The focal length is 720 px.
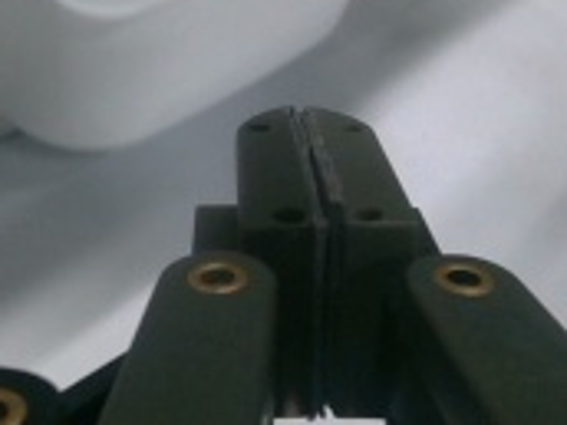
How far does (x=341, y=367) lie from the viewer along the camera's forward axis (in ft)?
0.30

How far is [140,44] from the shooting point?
14.3cm

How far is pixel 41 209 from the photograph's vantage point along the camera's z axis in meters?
0.18

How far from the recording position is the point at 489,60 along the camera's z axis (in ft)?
0.91

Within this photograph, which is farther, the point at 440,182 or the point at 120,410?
the point at 440,182

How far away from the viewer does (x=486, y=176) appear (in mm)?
239

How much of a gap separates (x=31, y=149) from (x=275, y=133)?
95 mm

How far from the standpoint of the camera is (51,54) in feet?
0.46

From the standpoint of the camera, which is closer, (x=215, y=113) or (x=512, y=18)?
(x=215, y=113)

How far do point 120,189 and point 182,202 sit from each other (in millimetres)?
17

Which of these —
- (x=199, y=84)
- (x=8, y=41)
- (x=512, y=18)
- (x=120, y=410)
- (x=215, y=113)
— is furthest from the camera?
(x=512, y=18)

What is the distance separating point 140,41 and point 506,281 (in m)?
0.09

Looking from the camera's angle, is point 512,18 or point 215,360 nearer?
point 215,360

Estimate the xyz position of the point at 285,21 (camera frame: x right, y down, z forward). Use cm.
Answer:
(0.0, -5.0, 18.6)

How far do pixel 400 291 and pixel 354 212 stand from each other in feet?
0.05

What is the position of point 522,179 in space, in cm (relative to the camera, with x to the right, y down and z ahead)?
(8.0, -1.1, 24.4)

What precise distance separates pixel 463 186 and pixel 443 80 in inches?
1.95

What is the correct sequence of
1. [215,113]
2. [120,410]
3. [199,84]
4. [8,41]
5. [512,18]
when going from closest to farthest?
[120,410] → [8,41] → [199,84] → [215,113] → [512,18]

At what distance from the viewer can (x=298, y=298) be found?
89 mm

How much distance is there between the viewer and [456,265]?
8.1 cm

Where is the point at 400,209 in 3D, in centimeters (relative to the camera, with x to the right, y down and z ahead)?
(1.5, -0.1, 9.1)

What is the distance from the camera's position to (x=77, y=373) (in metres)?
0.16

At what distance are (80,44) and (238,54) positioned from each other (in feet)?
0.17
